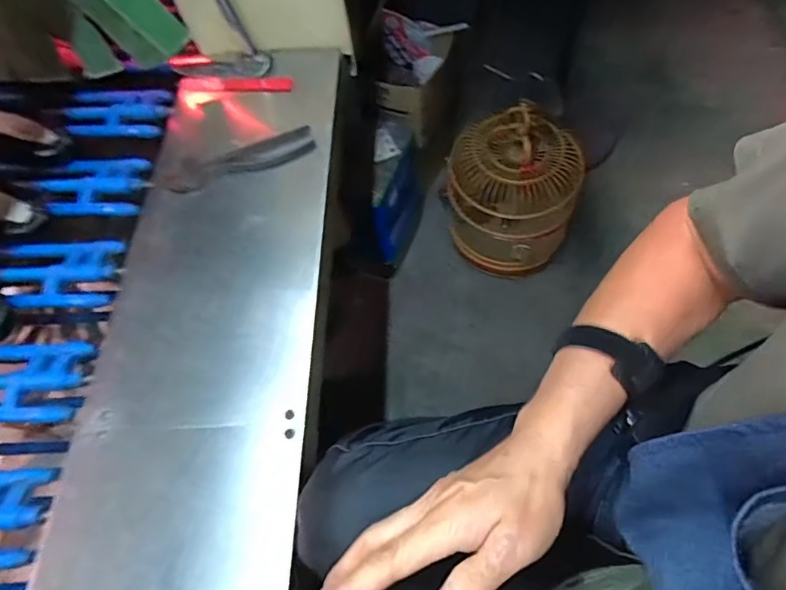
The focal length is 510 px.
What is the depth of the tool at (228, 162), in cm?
68.1
